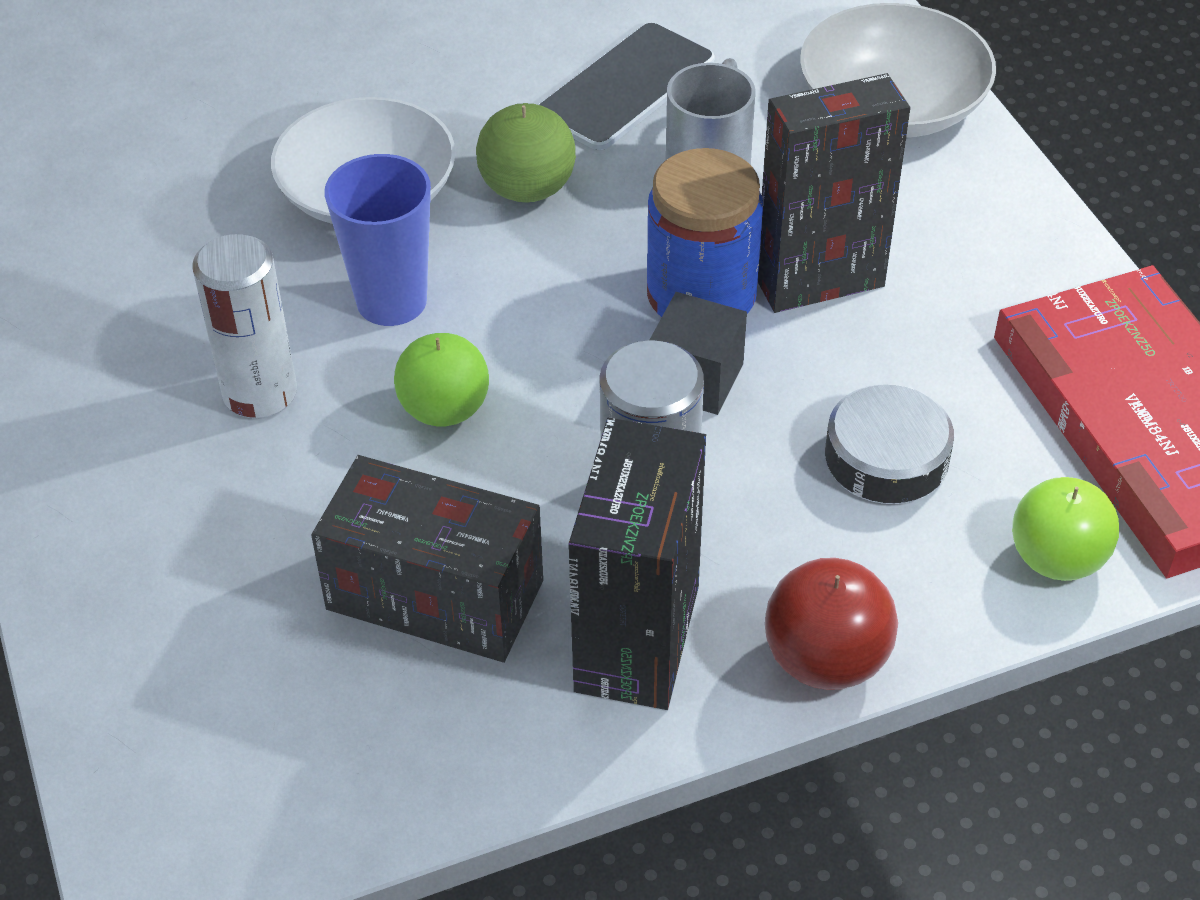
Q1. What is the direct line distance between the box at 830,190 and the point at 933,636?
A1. 0.33 metres

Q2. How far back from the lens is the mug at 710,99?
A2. 1.51 metres

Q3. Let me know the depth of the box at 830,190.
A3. 1.35 metres

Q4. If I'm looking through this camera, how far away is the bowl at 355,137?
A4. 1.54 metres

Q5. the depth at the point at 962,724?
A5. 1.96 metres

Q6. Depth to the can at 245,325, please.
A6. 1.29 metres

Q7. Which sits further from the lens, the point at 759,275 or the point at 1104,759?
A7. the point at 1104,759

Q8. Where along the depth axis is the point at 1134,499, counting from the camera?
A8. 1.27 metres

